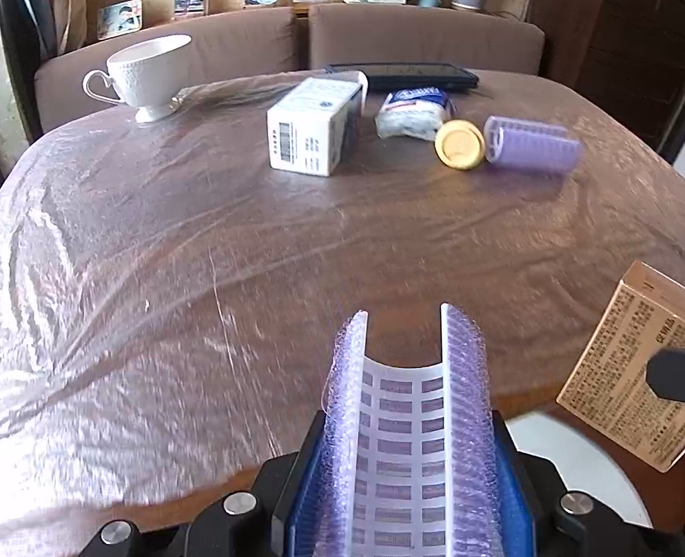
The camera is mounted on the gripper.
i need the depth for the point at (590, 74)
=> 1.362 m
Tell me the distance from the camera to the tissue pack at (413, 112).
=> 0.313 m
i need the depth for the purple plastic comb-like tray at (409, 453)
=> 0.087 m
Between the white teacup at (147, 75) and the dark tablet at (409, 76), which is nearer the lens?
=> The white teacup
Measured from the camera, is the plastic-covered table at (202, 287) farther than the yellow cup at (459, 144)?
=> Nope
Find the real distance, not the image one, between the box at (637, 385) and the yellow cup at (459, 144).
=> 0.219 m
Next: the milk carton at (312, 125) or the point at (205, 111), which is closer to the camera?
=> The milk carton at (312, 125)
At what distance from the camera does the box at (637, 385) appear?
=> 0.119 m
